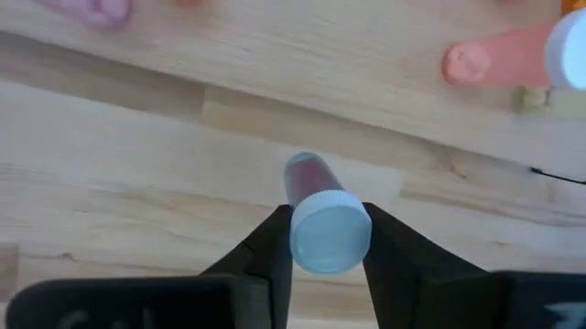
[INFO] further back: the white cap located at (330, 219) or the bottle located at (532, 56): the bottle
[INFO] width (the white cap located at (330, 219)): 2.3 centimetres
